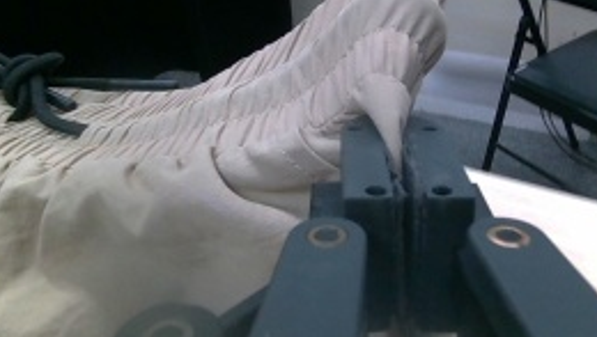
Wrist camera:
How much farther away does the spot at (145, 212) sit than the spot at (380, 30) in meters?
0.047 meters
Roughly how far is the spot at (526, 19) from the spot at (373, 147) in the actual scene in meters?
1.150 meters
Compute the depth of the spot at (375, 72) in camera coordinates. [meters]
0.119 meters
